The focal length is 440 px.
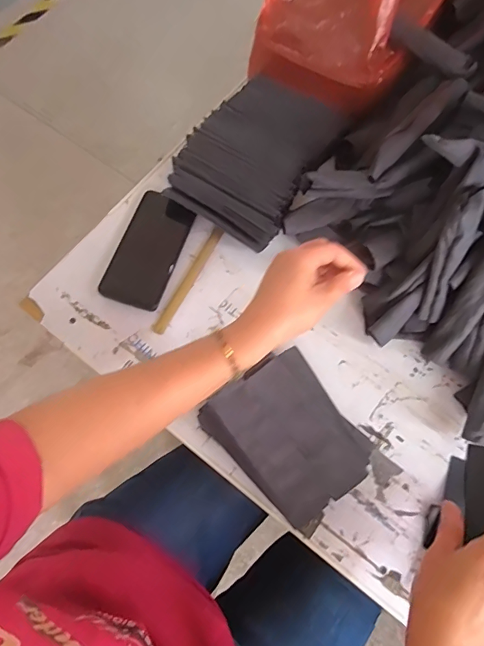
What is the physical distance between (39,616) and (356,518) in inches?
12.67

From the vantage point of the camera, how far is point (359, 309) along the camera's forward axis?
21.48 inches

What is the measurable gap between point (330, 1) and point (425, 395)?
0.483 m

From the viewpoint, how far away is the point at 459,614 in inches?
13.63

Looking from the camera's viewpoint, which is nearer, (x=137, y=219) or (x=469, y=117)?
(x=469, y=117)

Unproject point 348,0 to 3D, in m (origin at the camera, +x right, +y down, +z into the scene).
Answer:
(0.126, -0.380, 0.515)

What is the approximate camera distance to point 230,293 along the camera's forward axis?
56.0 cm

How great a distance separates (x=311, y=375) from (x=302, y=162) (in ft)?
0.964

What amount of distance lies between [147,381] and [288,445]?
0.554ft

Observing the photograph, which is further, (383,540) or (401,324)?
(401,324)

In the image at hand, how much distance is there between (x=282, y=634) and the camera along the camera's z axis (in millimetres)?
501

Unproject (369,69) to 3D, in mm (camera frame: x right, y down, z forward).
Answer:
(155, -309, 533)

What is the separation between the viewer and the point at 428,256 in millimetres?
491

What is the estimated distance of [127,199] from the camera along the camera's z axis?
601 millimetres

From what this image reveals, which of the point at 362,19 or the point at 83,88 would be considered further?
the point at 83,88

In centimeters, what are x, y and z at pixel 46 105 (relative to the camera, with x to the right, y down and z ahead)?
(-88.7, -98.4, 198.1)

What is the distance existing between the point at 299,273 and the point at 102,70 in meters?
2.090

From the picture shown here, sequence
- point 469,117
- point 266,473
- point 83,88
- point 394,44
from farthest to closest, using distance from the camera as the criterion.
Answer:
point 83,88
point 394,44
point 469,117
point 266,473

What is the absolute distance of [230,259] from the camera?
1.898 ft

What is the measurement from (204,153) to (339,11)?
0.230 meters

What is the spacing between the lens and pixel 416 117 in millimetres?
511

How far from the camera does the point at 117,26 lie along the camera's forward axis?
195.2 centimetres

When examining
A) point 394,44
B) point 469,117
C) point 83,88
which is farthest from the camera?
point 83,88
